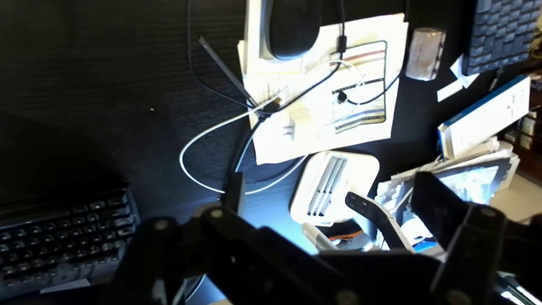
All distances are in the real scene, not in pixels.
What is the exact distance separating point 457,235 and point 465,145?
0.741 metres

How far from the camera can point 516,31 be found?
0.588 m

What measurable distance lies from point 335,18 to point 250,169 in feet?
0.963

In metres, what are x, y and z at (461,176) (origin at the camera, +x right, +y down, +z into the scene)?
(0.454, 0.054, 0.748)

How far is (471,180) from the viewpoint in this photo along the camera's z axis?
0.770m

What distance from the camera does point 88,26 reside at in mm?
383

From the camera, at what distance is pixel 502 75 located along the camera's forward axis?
2.236 feet

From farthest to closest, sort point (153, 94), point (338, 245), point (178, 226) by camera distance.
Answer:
point (338, 245) → point (153, 94) → point (178, 226)

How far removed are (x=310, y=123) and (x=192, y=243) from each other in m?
0.473

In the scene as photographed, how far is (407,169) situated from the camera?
0.737 metres

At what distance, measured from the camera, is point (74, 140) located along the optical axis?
44.6cm

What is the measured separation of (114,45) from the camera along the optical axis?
0.402m

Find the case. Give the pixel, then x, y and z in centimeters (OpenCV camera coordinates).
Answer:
(294, 27), at (3.2, -18.1, 44.5)

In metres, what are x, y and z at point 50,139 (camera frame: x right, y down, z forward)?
(-0.310, -0.020, 0.434)

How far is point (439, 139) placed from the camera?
2.299 ft

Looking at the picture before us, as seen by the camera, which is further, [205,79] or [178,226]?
[205,79]

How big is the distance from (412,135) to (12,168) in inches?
28.27

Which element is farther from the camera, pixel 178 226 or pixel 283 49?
pixel 283 49
